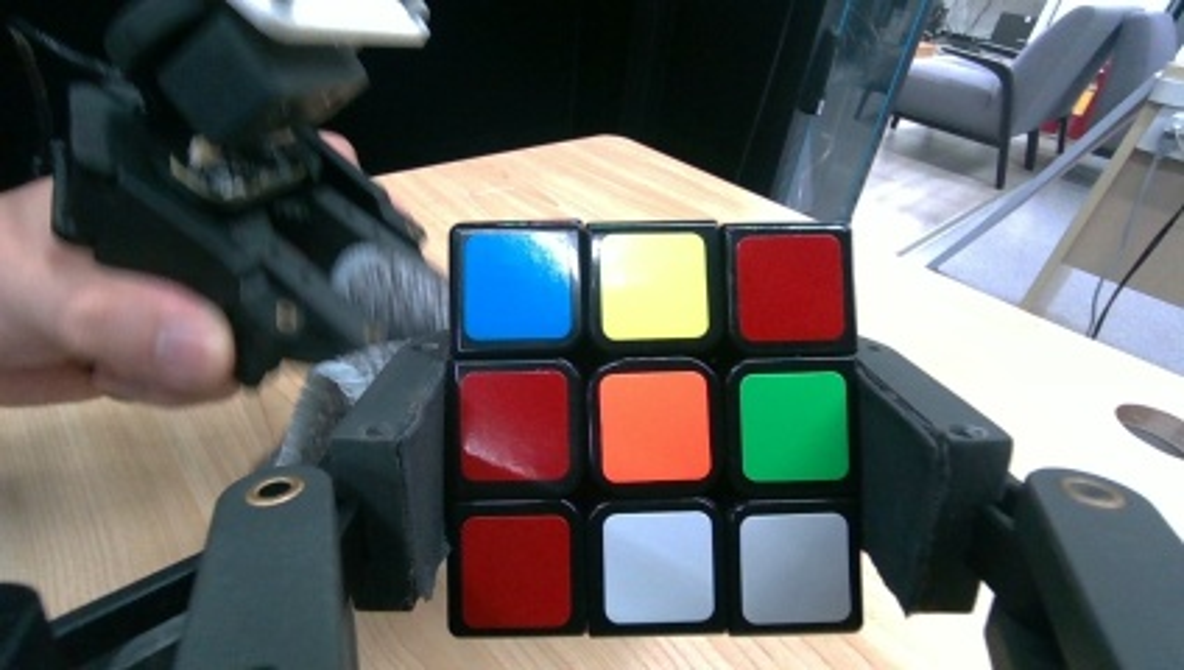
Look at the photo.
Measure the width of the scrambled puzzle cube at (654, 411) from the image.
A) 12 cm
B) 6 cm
B
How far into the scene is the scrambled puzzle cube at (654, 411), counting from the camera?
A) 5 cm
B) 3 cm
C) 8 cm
C
